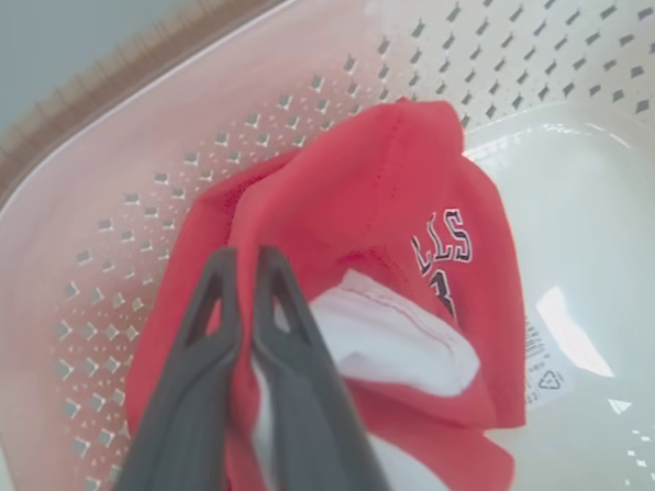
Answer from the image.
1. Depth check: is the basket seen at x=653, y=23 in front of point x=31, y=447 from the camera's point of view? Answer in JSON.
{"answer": false}
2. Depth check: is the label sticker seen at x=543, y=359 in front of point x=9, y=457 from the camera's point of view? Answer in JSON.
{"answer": false}
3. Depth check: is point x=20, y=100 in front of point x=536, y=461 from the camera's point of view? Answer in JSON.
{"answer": false}
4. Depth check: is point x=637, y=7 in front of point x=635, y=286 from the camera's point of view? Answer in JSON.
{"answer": true}
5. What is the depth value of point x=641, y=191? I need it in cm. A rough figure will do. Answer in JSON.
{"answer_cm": 27}
